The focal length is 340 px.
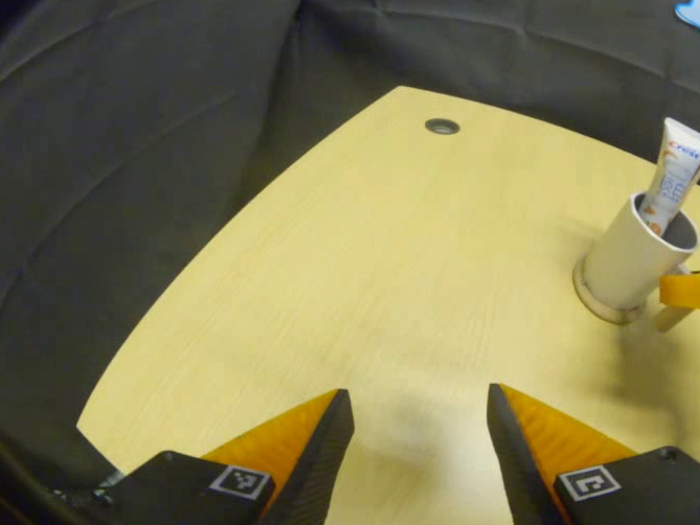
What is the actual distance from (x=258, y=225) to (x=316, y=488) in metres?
0.337

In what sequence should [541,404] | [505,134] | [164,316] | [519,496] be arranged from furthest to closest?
[505,134]
[164,316]
[541,404]
[519,496]

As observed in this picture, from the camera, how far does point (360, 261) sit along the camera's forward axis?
1.092 feet

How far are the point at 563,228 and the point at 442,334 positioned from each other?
0.209m

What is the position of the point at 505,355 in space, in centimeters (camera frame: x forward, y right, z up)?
(24.8, 12.6, -9.0)

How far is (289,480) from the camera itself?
7.3 centimetres

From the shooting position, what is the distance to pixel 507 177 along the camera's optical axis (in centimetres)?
39.0

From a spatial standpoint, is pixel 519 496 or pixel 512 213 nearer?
pixel 519 496

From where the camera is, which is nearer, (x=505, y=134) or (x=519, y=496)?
(x=519, y=496)

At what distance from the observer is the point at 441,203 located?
372 mm

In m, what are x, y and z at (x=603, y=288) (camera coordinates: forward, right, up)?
(0.241, 0.228, -0.030)

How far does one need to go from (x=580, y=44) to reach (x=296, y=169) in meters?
0.568

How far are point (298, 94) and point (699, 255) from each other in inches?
39.21

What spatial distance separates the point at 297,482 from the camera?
72mm

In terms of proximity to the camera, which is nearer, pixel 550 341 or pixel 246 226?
pixel 550 341

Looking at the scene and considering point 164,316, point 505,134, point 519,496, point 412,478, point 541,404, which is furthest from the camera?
point 505,134

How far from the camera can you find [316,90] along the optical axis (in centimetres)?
79.5

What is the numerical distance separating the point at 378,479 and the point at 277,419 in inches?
5.77

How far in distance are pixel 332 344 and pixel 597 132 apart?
0.665 m

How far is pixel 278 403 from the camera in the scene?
0.243m

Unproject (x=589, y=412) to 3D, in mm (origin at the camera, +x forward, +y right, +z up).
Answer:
(197, 186, -146)

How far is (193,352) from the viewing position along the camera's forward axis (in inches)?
10.90

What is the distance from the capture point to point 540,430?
87mm
